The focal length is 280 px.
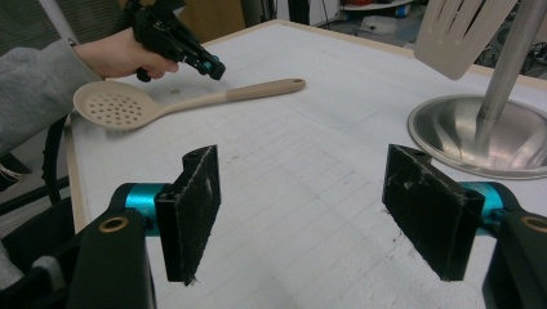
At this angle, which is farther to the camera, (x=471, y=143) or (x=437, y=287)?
(x=471, y=143)

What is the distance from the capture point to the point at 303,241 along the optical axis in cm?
22.8

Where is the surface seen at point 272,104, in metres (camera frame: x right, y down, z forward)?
(-0.002, -0.070, 0.404)

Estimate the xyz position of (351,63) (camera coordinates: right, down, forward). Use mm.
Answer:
(131, -153, 474)

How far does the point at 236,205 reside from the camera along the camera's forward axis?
0.881ft

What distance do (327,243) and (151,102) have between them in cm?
35.0

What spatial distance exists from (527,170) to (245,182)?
256 millimetres

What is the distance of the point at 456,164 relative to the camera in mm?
265

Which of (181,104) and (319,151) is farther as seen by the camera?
(181,104)

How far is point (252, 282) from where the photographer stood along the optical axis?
208mm

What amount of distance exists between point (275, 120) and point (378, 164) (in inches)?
5.79

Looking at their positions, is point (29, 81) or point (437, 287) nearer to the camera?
point (437, 287)

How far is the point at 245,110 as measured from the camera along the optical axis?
40.5 cm

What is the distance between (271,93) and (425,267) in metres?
0.302

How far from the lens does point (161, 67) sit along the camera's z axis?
1.350ft

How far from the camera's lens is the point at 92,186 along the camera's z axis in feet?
1.061

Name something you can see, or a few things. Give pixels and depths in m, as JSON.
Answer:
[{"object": "metal utensil stand", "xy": [480, 131], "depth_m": 0.286}]

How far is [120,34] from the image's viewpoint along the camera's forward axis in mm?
398
